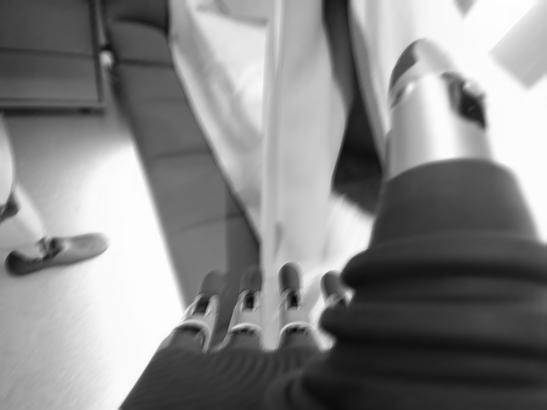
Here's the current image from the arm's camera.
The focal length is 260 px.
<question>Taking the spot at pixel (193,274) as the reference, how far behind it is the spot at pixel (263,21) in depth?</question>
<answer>By about 364 mm.</answer>
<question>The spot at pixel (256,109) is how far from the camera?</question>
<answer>The camera is 530 mm from the spot at pixel (256,109).</answer>
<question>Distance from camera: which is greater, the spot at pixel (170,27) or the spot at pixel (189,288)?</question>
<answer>It would be the spot at pixel (170,27).</answer>
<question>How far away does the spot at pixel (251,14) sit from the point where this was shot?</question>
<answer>That's 825 mm.</answer>
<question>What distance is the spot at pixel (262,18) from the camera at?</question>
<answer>Around 835 mm.</answer>
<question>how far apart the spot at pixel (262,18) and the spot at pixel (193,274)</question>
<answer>That's roughly 818 mm.</answer>
